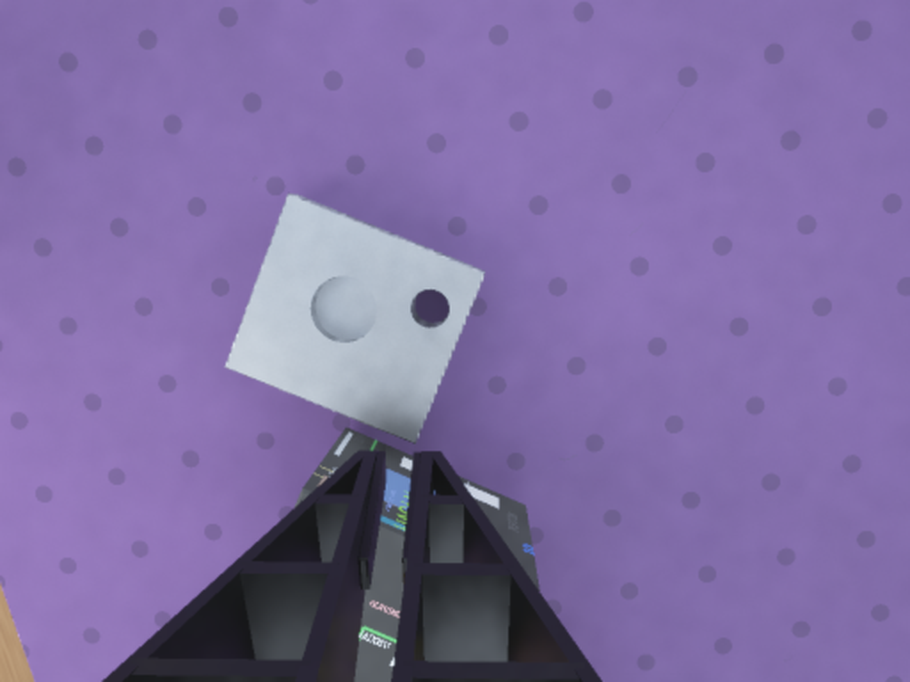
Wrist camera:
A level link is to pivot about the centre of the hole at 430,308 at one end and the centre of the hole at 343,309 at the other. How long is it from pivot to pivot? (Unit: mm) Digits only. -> 27
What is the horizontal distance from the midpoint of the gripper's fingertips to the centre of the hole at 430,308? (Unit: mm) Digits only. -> 14
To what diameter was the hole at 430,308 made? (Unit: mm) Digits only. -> 12
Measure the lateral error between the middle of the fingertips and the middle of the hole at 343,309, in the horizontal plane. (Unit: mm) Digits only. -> 33
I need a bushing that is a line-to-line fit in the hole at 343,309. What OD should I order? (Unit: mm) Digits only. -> 21
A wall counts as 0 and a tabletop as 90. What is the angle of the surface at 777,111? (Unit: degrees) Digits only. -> 90
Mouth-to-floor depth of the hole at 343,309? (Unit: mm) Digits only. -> 7
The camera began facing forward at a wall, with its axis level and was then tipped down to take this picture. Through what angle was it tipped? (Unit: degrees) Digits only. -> 82
